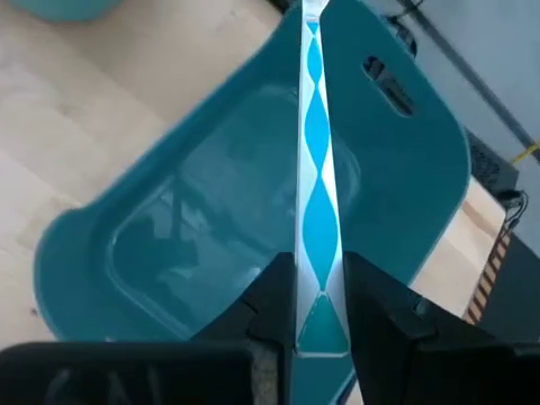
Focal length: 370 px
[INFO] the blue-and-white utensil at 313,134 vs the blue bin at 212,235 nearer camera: The blue-and-white utensil
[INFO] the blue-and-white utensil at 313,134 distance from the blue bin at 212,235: 20 cm
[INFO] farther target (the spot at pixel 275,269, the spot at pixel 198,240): The spot at pixel 198,240
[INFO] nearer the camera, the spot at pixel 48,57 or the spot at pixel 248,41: The spot at pixel 48,57
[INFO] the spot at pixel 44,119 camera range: 28 cm
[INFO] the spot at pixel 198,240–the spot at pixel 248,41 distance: 19 cm
